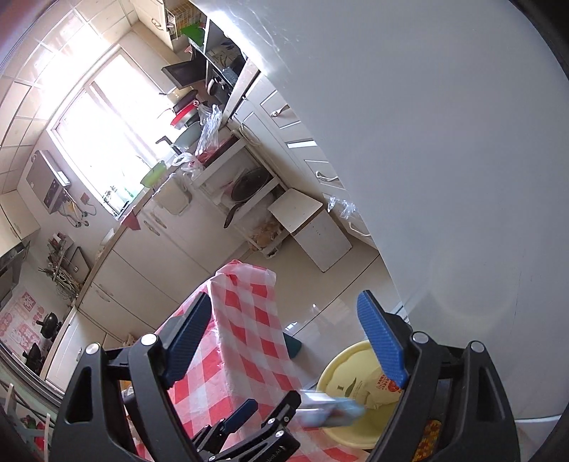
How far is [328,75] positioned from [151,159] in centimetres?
196.1

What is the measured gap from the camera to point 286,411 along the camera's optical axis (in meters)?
0.147

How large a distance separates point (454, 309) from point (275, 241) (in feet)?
3.576

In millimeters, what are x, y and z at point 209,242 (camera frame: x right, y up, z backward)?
(-491, -25, -1394)

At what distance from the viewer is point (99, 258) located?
1139mm

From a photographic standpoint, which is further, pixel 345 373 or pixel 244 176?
pixel 244 176

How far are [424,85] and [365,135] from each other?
0.074 meters

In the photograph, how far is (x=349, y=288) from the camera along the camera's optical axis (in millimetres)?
801

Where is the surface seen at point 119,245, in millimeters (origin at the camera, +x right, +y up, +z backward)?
(-1114, -43, -1175)

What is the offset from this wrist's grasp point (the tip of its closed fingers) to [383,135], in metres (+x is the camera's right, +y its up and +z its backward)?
(0.069, 0.110, -0.002)

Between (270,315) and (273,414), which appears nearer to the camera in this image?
(273,414)

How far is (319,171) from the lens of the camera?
0.639 metres

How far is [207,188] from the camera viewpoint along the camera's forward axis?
3.770 ft

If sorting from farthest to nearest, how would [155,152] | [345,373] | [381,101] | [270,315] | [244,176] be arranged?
[155,152], [244,176], [270,315], [345,373], [381,101]

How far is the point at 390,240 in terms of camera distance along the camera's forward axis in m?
0.238

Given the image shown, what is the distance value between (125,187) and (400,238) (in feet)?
6.901

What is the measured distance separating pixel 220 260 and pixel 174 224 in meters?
0.403

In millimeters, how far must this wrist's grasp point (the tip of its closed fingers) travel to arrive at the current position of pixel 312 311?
763

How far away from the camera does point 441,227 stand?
0.144 metres

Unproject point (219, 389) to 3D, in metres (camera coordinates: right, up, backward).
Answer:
(-0.102, -0.237, -0.274)

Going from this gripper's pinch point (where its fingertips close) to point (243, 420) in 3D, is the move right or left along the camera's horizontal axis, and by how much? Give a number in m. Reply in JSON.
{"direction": "left", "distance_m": 0.047}

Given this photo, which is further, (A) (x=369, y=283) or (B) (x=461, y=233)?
(A) (x=369, y=283)

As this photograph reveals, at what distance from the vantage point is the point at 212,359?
338 millimetres

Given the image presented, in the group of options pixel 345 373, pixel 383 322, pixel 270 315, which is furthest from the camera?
pixel 270 315

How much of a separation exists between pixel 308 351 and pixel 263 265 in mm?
643

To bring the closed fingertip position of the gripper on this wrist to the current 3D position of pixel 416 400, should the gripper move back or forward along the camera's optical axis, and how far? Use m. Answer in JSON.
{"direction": "back", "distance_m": 0.091}

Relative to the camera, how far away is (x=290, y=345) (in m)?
0.725
